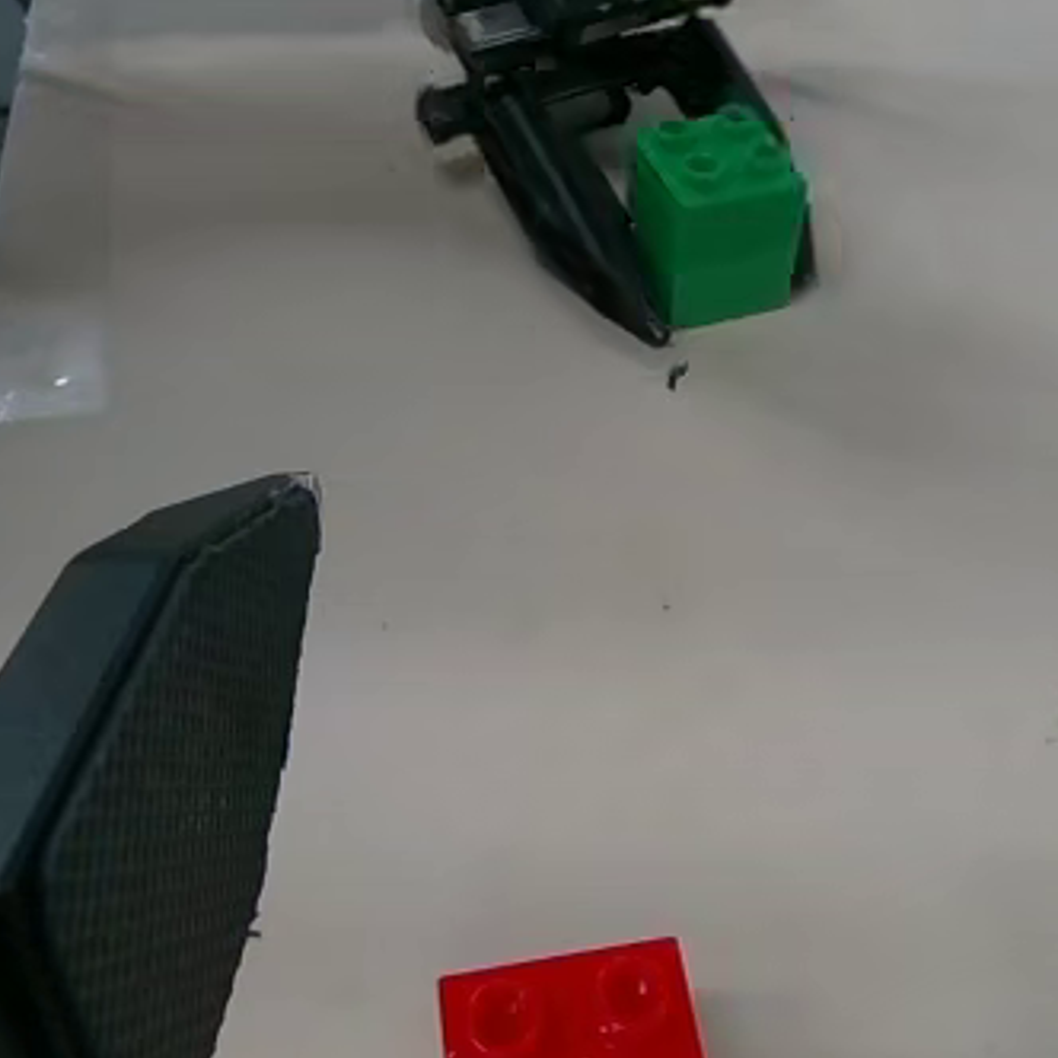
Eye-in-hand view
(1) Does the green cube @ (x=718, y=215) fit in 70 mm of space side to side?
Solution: yes
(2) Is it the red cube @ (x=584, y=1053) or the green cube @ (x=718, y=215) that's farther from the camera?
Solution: the green cube
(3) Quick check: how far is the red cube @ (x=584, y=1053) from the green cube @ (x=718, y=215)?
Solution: 176 mm
